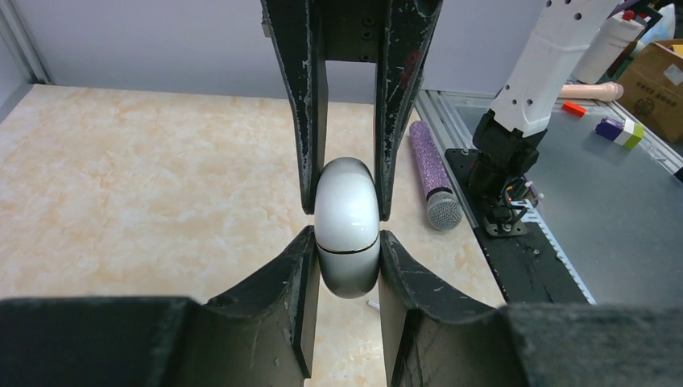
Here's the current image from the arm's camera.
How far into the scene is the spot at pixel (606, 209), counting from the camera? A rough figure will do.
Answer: Close to 0.61 m.
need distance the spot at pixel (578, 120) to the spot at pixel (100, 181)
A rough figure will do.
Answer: I'd say 0.97 m.
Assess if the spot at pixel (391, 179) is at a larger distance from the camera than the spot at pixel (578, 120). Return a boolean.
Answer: False
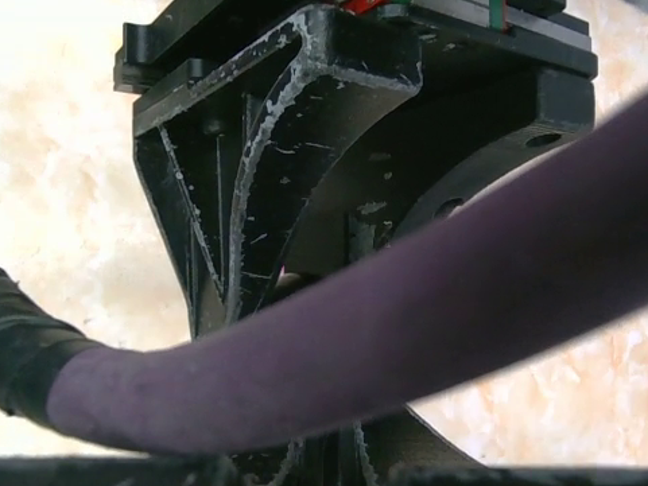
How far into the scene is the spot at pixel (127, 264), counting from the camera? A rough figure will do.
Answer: Close to 0.39 m.
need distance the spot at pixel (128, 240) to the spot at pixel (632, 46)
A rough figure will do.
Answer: I'd say 0.43 m.
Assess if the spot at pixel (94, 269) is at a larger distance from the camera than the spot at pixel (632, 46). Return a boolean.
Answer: False
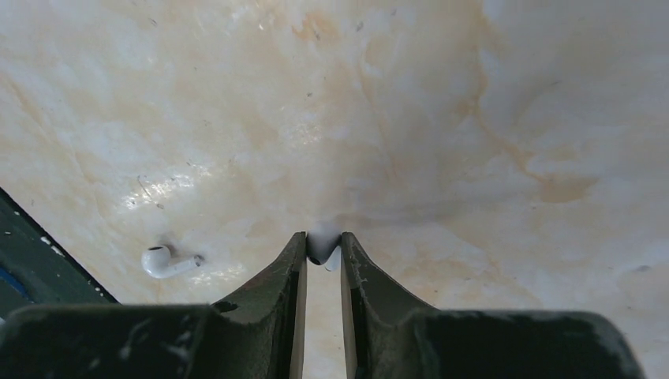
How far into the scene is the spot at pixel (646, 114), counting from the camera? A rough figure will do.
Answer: Close to 0.11 m.
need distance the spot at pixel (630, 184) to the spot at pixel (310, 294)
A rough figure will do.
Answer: I'd say 0.16 m.
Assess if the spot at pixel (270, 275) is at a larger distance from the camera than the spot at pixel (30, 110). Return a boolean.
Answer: False
